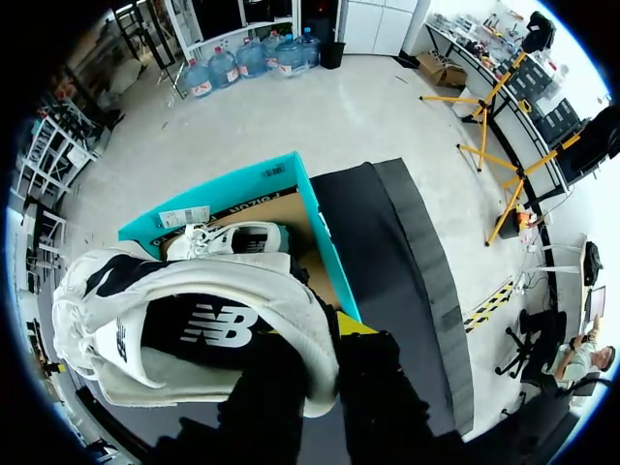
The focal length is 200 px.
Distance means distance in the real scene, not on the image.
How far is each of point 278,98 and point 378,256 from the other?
5.794 ft

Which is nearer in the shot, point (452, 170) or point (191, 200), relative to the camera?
point (191, 200)

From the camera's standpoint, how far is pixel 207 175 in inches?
51.70

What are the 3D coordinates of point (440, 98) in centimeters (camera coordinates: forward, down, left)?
(144.4, -141.8, -117.2)

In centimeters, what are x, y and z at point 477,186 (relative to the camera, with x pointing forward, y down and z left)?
(139.4, -46.2, -135.7)

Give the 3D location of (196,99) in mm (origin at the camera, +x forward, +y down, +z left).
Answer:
(1485, -1508, 1389)

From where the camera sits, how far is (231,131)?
4.599 ft

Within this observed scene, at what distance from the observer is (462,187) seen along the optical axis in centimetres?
137.8

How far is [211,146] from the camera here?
136.5 cm

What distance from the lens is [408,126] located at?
1.490m

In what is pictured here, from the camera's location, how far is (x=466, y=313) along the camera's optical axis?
1.168 meters

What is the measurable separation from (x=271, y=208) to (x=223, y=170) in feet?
3.874

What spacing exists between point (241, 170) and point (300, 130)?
135.1cm

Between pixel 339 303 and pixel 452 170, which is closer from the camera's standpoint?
pixel 339 303

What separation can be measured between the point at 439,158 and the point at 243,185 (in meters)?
1.669

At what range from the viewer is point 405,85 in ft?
5.397

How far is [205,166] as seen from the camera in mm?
1329

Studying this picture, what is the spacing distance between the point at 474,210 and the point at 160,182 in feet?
8.733

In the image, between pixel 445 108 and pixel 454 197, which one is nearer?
pixel 454 197

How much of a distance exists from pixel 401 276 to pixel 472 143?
203.9cm

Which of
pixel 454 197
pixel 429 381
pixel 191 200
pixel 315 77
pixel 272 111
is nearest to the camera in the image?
pixel 191 200

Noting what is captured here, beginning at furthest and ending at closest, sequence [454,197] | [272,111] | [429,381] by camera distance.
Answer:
1. [272,111]
2. [454,197]
3. [429,381]

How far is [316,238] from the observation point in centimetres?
42.1
